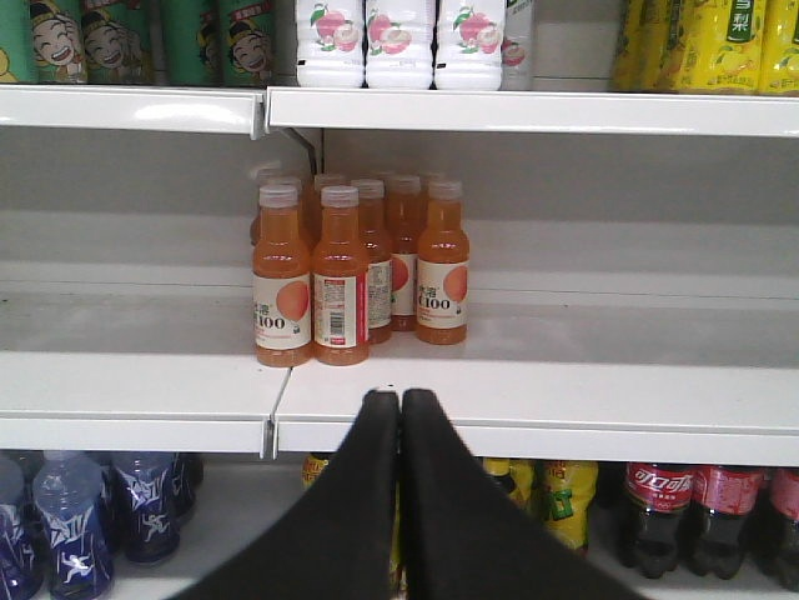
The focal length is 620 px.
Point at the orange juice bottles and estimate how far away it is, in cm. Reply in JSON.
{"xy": [336, 275], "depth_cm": 66.0}
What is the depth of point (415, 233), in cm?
76.4
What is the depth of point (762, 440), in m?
0.581
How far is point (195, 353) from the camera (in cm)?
71.7
